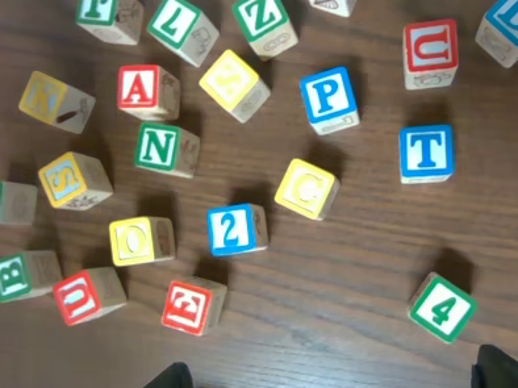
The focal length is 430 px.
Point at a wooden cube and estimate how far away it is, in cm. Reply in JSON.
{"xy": [53, 100], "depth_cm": 29.3}
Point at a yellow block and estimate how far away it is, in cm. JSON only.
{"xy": [230, 78], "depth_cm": 27.1}
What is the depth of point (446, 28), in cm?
25.0
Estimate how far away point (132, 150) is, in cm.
31.6
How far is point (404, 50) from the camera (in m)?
0.259
